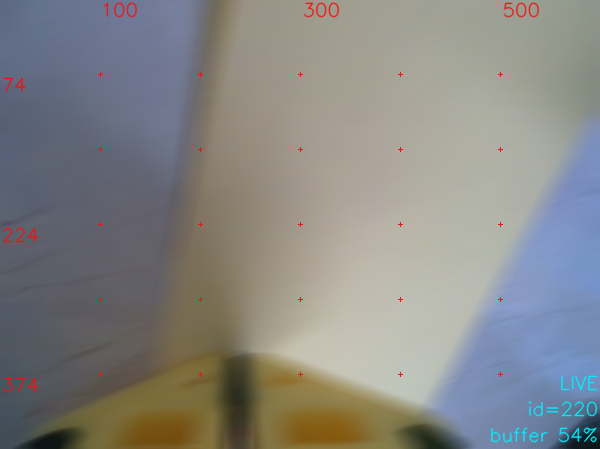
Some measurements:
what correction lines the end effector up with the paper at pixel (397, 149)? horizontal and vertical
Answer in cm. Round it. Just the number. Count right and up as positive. (+3, +4)
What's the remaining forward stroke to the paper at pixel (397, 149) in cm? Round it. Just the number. 2
